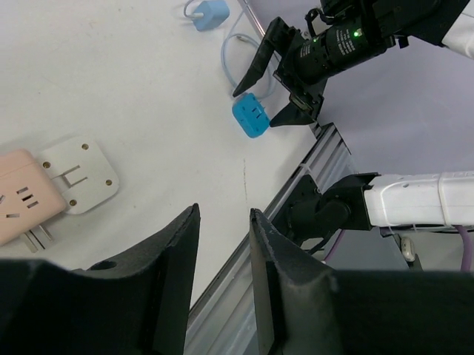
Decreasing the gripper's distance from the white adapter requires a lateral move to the left.
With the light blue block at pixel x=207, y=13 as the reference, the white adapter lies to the left in the picture.
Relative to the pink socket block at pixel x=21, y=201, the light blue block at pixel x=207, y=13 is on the right in the image.
